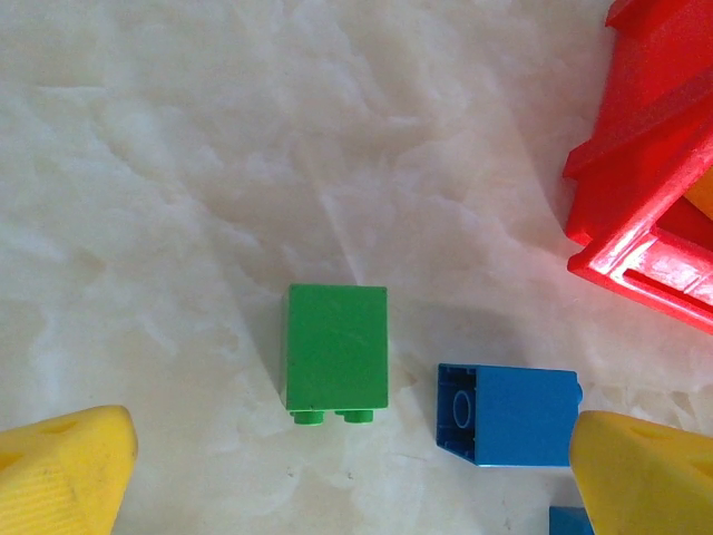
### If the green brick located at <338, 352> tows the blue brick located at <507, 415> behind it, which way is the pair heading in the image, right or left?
left

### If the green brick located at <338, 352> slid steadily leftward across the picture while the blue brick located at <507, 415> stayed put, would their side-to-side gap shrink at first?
no

